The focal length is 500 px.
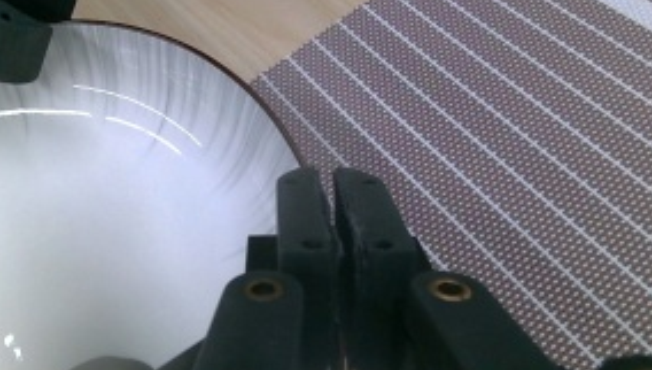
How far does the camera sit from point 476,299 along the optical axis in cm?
7.0

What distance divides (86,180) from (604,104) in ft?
0.574

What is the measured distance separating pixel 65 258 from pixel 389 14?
150 millimetres

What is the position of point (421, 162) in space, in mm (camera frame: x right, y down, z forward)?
(31, -8, 170)

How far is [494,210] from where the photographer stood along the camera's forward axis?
160 mm

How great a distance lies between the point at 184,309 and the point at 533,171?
0.116 metres

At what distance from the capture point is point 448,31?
0.634 ft

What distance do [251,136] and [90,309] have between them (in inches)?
3.06

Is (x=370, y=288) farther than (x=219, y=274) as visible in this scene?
No

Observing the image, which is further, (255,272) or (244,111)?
(244,111)

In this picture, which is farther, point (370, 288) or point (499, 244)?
point (499, 244)

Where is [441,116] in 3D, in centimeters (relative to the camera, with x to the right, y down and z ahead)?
(4.0, -2.4, 17.7)

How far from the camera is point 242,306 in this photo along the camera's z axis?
0.065 metres

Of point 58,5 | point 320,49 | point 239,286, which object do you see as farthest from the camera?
point 320,49

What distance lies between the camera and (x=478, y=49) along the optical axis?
18.8cm

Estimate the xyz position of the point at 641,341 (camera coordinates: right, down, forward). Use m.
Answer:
(0.084, 0.042, 0.141)

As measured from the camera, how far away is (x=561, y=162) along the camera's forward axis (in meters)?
0.165

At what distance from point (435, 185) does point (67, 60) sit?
0.122 m

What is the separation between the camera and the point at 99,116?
155mm

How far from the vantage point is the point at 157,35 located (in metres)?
0.133

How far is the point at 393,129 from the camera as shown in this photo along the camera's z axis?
17.6 cm

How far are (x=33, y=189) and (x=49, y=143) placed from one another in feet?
0.056

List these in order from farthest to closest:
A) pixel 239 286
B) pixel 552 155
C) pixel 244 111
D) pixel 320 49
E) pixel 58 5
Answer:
pixel 320 49 > pixel 552 155 > pixel 58 5 > pixel 244 111 > pixel 239 286
